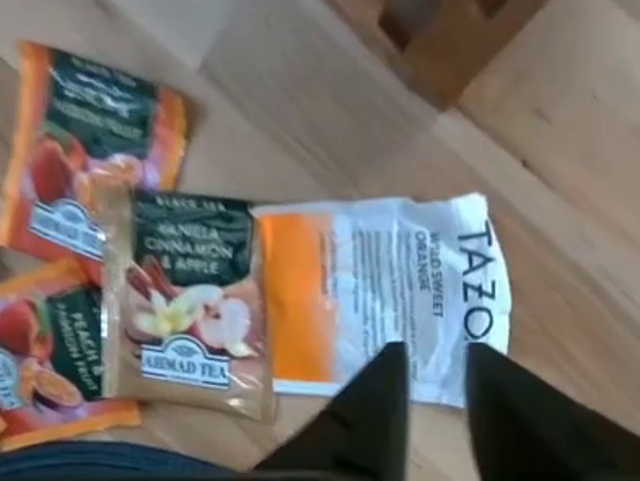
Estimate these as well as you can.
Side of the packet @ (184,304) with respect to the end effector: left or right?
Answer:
left
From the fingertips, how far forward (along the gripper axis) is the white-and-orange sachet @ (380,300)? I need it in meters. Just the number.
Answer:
0.050
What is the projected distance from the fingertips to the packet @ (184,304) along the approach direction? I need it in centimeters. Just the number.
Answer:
6.5
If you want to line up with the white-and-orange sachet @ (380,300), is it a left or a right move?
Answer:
left
